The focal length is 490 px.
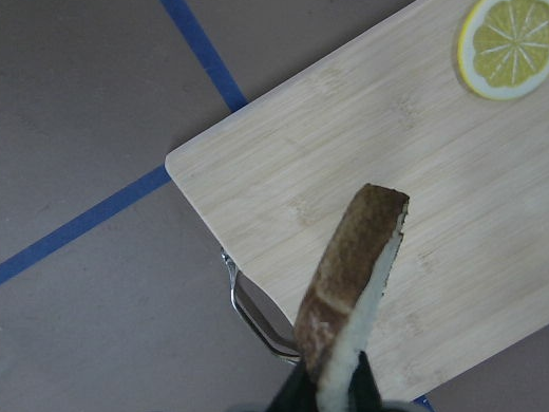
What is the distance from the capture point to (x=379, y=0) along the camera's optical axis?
0.25 meters

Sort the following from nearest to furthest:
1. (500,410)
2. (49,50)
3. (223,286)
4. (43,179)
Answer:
(49,50), (43,179), (223,286), (500,410)

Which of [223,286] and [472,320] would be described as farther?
[472,320]

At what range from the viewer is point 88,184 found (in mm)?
264

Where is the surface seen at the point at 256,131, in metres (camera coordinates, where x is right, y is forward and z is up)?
(-0.009, 0.251, 0.038)

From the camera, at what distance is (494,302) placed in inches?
12.58

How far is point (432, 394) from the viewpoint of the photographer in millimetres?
367

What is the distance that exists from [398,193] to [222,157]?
114 millimetres

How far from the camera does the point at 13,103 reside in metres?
0.24

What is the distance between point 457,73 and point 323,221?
107 mm

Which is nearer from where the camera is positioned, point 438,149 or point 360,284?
point 360,284

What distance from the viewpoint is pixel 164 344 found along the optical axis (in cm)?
31.3

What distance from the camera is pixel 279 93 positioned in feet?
0.81

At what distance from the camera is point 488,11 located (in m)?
0.24

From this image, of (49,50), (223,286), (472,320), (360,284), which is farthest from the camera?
(472,320)

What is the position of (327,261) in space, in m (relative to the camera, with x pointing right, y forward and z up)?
(0.017, 0.154, -0.017)

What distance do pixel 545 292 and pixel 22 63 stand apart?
0.34 m

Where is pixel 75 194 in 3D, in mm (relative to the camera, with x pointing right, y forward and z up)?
(-106, 266, 6)

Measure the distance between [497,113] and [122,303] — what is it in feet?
0.80

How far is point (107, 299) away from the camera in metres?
0.29

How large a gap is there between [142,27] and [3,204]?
118 millimetres

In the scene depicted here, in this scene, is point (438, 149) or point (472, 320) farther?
point (472, 320)

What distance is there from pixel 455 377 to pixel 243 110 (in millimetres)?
259
